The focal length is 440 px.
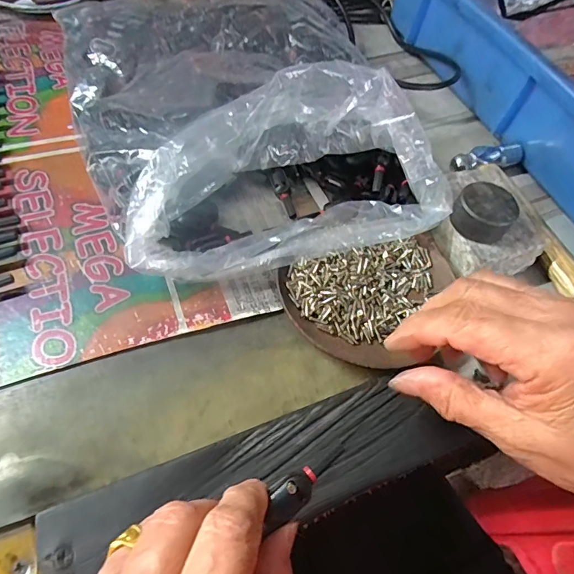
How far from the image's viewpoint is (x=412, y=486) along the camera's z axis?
1.342 feet

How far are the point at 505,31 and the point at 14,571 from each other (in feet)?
1.545

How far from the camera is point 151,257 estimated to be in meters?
0.261

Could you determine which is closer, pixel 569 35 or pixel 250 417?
pixel 250 417

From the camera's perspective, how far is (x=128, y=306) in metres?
0.268

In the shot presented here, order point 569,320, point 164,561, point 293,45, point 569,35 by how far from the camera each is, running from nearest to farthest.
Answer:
point 164,561 < point 569,320 < point 293,45 < point 569,35

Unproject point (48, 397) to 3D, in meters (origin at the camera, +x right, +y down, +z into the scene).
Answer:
(-0.129, 0.060, 0.233)

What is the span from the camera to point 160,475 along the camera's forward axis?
211 mm

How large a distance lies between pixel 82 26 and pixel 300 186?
0.770 ft

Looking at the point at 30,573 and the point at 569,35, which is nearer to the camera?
the point at 30,573

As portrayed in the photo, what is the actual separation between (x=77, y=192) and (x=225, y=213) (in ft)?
0.350

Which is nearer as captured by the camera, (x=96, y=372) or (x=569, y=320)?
(x=569, y=320)

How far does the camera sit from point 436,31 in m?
0.429

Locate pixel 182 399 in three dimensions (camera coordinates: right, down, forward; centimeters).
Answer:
(-5.9, 6.3, 24.4)

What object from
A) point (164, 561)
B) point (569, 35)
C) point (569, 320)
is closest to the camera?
point (164, 561)

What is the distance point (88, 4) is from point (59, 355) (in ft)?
1.070

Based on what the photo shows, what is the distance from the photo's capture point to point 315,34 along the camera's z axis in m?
0.378

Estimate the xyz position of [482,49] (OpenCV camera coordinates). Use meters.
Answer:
(0.170, -0.206, 0.390)

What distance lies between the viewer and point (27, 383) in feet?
0.777

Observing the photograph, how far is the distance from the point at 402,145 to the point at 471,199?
5.7 centimetres

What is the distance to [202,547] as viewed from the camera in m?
0.138

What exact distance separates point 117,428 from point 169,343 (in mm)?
54

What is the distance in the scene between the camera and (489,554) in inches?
15.04
